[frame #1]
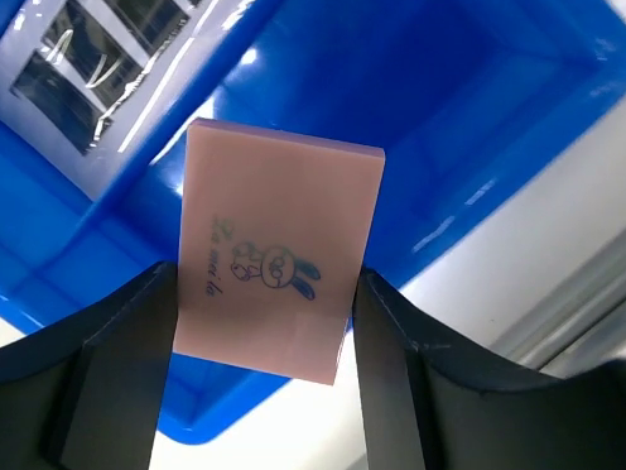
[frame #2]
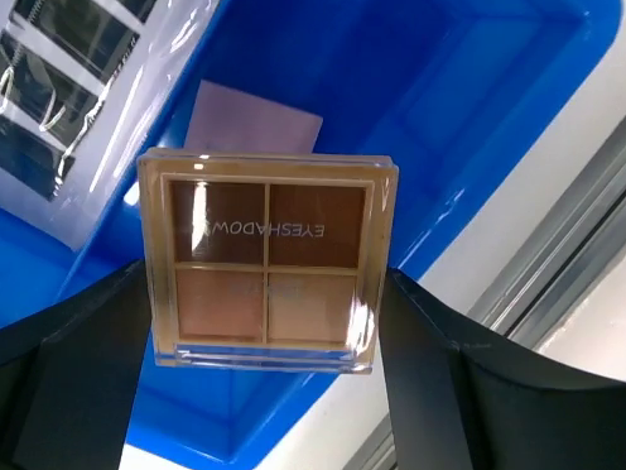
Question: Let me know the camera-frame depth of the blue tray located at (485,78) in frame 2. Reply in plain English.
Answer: 15.9 centimeters from the camera.

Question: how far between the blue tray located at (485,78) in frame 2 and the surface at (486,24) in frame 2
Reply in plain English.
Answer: Just about 2.9 centimeters.

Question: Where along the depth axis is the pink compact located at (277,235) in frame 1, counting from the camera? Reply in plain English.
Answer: It's roughly 13.2 centimeters from the lens.

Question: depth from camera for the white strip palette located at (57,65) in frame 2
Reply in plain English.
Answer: Depth: 18.3 centimeters.

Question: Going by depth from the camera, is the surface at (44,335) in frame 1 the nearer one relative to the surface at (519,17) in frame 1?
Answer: yes

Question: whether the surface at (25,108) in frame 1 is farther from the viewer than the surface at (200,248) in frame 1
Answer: yes

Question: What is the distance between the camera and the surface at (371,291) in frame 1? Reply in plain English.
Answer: 12.2 centimeters, roughly.

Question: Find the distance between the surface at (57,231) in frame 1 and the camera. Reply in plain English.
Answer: It's roughly 20.5 centimeters from the lens.

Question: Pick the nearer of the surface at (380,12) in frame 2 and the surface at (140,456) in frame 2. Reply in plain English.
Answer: the surface at (380,12) in frame 2

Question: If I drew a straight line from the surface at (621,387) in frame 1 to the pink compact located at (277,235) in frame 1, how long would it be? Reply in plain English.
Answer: I get 10.1 centimeters.

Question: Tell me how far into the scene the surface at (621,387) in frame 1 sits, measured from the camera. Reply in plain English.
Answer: Close to 3.7 centimeters.

